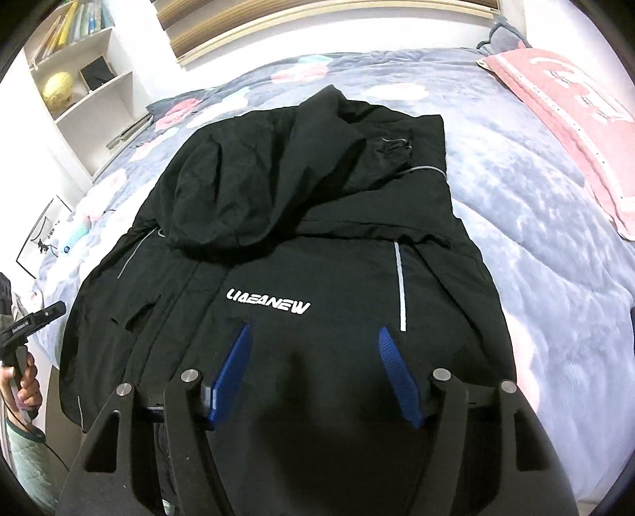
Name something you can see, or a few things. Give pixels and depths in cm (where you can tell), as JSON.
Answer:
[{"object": "black hooded jacket", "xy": [286, 222], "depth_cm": 23.5}, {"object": "pink towel", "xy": [576, 119]}, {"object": "white logo", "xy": [268, 301], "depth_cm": 20.7}]

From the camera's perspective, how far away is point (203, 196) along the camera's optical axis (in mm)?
217

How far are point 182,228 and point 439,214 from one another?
0.786ft

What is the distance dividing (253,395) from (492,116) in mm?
576

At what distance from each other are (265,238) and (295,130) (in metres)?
0.140

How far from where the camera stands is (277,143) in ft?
0.817

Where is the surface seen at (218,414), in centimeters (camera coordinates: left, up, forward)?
(3.2, -4.8, 6.3)

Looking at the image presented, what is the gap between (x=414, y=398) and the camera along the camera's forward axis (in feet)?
0.221

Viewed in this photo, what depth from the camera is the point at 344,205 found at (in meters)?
0.233

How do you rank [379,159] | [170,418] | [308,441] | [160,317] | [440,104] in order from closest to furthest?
[170,418], [308,441], [160,317], [379,159], [440,104]

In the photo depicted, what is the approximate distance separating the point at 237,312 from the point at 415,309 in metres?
0.151

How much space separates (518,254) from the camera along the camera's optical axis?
175 mm

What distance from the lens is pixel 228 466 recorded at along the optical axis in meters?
0.122

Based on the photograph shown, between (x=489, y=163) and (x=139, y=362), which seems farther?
(x=489, y=163)

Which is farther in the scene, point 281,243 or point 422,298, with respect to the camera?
point 281,243

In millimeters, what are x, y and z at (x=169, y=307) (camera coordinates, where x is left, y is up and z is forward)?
(151, -44, 216)

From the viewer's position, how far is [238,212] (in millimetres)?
216

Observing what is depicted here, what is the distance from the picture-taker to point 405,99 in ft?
1.341
